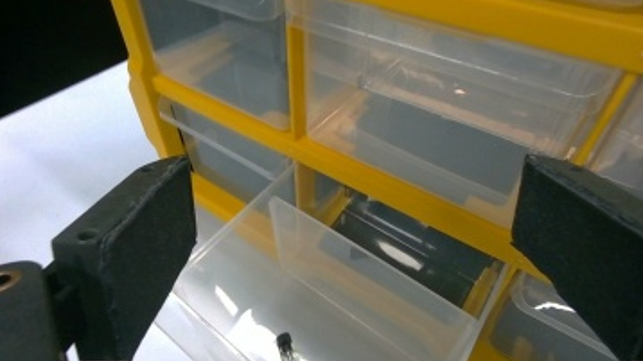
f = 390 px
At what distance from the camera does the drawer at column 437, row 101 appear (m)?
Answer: 0.16 meters.
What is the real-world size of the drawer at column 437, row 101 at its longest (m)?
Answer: 0.11 meters.
